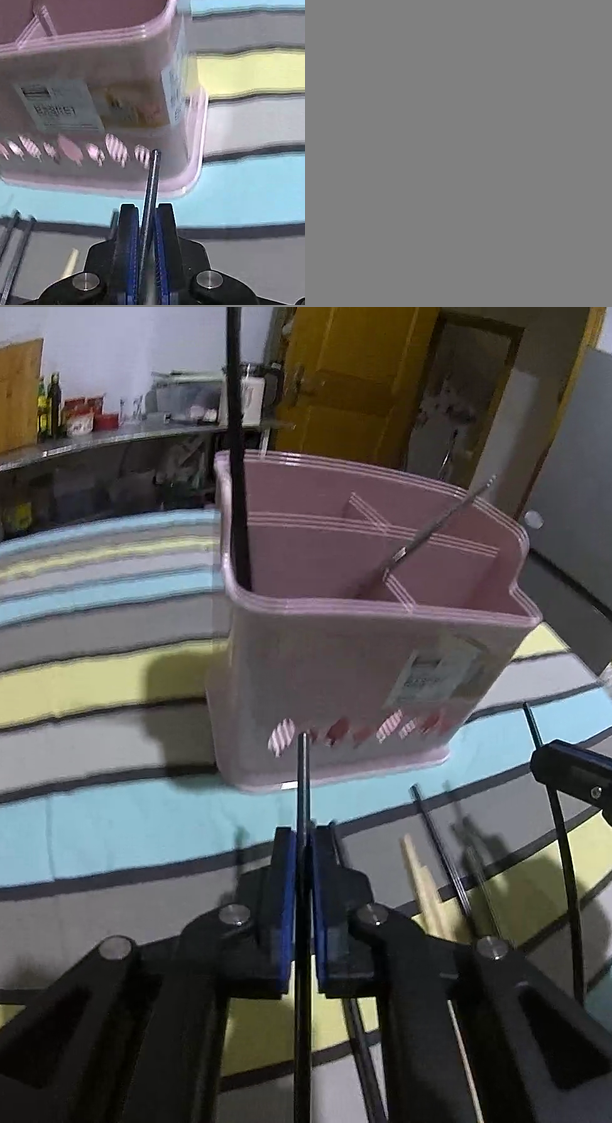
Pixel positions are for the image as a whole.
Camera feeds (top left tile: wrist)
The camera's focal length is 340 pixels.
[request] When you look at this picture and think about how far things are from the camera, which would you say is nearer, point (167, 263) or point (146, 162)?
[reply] Point (167, 263)
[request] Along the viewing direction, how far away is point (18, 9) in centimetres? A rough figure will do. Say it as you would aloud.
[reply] Sixteen centimetres
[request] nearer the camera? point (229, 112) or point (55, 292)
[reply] Point (55, 292)
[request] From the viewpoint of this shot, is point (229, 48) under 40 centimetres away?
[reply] Yes
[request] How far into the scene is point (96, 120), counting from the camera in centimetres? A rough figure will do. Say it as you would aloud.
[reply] Fifteen centimetres
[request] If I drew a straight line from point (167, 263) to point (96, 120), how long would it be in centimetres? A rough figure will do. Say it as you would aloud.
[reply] Nine centimetres
